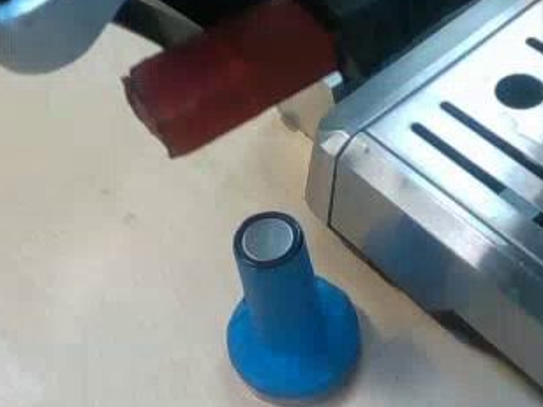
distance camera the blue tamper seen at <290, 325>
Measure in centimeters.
around 38.2 cm
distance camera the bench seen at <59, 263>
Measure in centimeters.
around 46.5 cm
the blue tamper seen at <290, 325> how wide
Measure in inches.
around 1.8 in
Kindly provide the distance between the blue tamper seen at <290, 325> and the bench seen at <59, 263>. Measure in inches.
around 5.0 in
